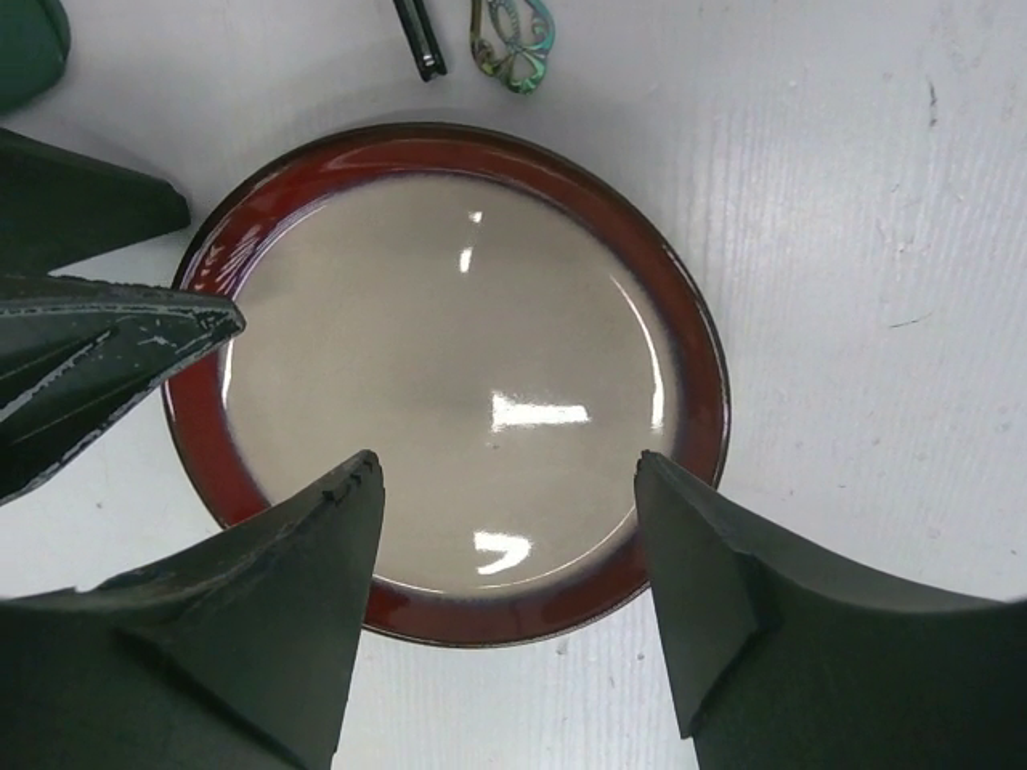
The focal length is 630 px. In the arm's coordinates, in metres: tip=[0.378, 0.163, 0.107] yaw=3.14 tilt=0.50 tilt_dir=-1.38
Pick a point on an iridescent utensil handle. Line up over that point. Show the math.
Iridescent utensil handle: pixel (530, 47)
Spot straight below the gripper: (538, 348)
Offset right in the image ≈ -0.003 m
Offset up in the image ≈ 0.098 m
Image right, in the arm's axes = (cos(yaw), sin(yaw)) = (cos(3.14), sin(3.14)) = (-1.000, 0.002)
Image up, in the arm's axes = (-sin(yaw), cos(yaw)) = (-0.002, -1.000)
Move = offset right × image right + offset up × image up = -0.003 × (-1.000, 0.002) + 0.098 × (-0.002, -1.000) = (0.003, -0.098) m
Target = tip + move = (0.378, 0.163) + (0.003, -0.098) = (0.381, 0.065) m
Distance to move = √(0.003² + (-0.098)²) = 0.098 m
Already lined up (within 0.02 m)? 0.098 ≥ 0.02, so no
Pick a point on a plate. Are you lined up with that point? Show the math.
Plate: pixel (466, 312)
Spot straight below the gripper: (538, 348)
Offset right in the image ≈ -0.026 m
Offset up in the image ≈ 0.013 m
Image right, in the arm's axes = (cos(yaw), sin(yaw)) = (cos(3.14), sin(3.14)) = (-1.000, 0.002)
Image up, in the arm's axes = (-sin(yaw), cos(yaw)) = (-0.002, -1.000)
Move = offset right × image right + offset up × image up = -0.026 × (-1.000, 0.002) + 0.013 × (-0.002, -1.000) = (0.026, -0.013) m
Target = tip + move = (0.378, 0.163) + (0.026, -0.013) = (0.404, 0.150) m
Distance to move = √(0.026² + (-0.013)²) = 0.029 m
Lined up (within 0.02 m)? 0.029 ≥ 0.02, so no
